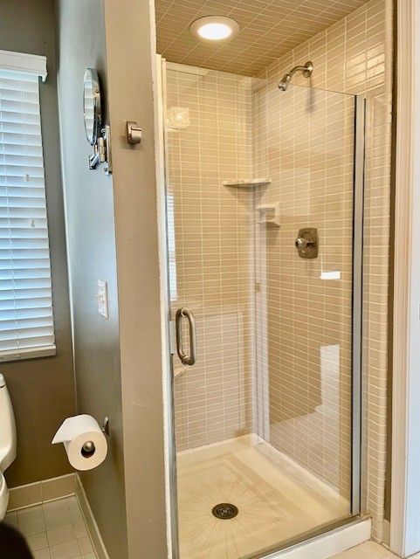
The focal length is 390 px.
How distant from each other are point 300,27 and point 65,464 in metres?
2.42

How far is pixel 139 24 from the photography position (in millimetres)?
1119

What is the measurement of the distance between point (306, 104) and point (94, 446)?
1.79 m

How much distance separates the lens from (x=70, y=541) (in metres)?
1.73

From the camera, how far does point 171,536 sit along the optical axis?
1312 mm

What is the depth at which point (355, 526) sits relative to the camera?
1.66 metres

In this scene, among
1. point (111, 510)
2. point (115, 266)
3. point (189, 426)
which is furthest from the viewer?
point (189, 426)

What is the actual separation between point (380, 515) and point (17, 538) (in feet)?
5.22

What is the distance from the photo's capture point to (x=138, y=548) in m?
1.21

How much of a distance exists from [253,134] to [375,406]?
5.12 ft

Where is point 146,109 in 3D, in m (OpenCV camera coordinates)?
(-0.19, -0.50, 1.15)

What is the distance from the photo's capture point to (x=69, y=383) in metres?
2.02

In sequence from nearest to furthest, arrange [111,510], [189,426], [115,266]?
[115,266] < [111,510] < [189,426]

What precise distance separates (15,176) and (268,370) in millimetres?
1705

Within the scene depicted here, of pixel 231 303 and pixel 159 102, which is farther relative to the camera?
pixel 231 303

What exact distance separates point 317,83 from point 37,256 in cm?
160

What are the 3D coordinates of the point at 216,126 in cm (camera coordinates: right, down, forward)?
(3, -86, 217)

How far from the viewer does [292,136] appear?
2059 mm

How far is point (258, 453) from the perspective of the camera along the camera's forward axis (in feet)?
7.46

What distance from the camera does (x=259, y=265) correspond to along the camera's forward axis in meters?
2.33

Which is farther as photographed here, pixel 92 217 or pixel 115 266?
pixel 92 217

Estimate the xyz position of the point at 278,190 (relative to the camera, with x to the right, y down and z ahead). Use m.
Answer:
(0.38, -0.50, 2.18)

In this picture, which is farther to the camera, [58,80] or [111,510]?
[58,80]
